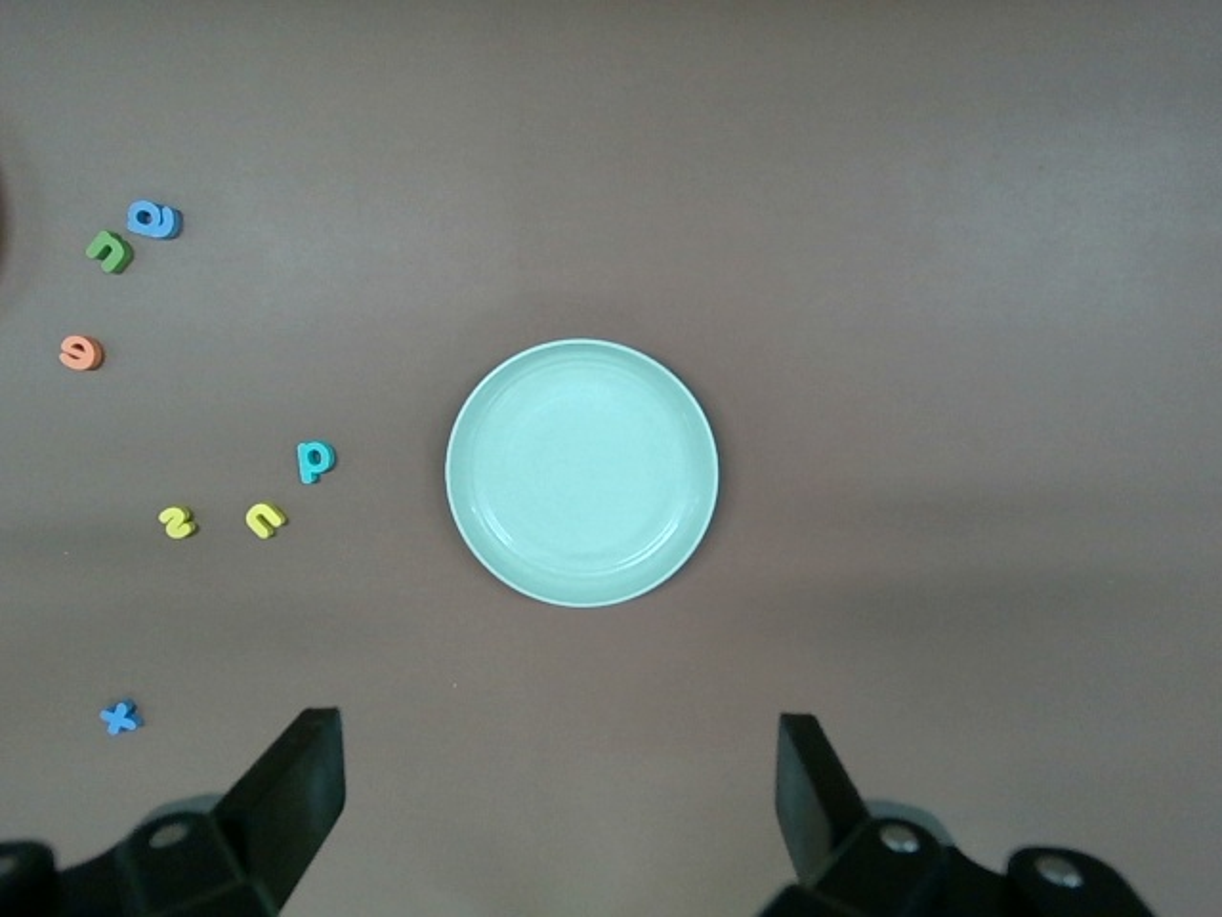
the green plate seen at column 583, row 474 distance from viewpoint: 55.9 cm.
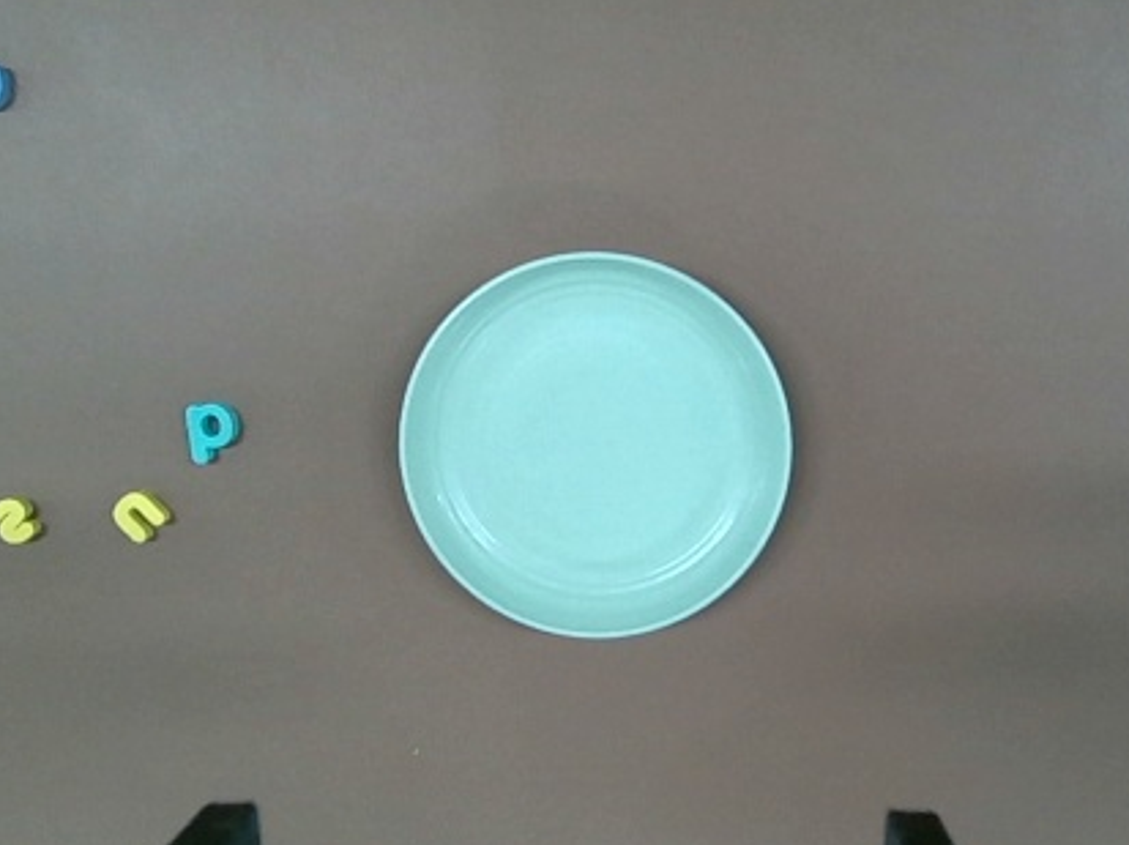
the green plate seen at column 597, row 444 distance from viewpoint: 55.6 cm.
